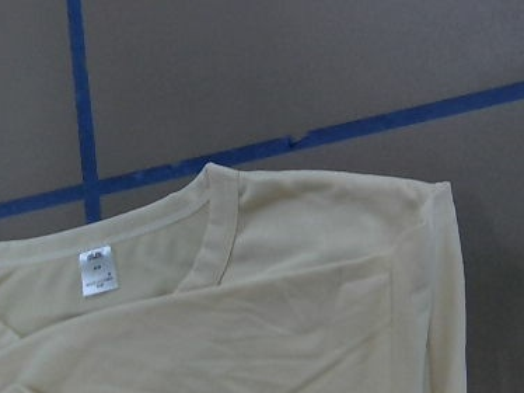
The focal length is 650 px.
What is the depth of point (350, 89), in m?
0.378
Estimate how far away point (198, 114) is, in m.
0.393
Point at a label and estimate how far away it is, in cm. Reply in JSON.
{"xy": [97, 264], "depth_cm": 38.0}
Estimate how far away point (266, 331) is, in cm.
35.0
